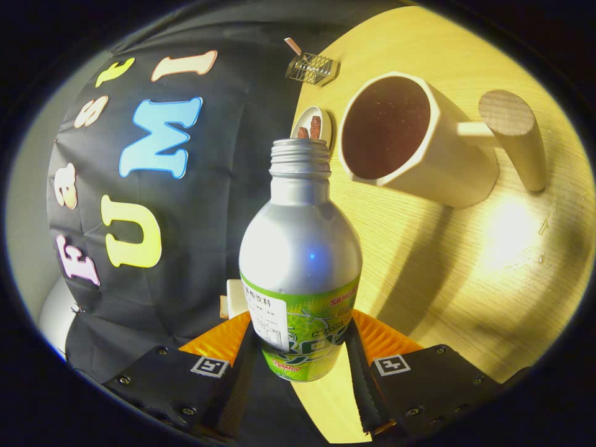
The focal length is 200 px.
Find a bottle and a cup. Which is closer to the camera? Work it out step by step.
Bottle: pixel (300, 255), depth ≈ 8.1 cm
Cup: pixel (386, 146), depth ≈ 13.7 cm
Depths: 8.1 < 13.7
Closer: bottle
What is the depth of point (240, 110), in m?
0.585
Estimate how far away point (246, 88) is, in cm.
55.8
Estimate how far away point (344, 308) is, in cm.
9.7
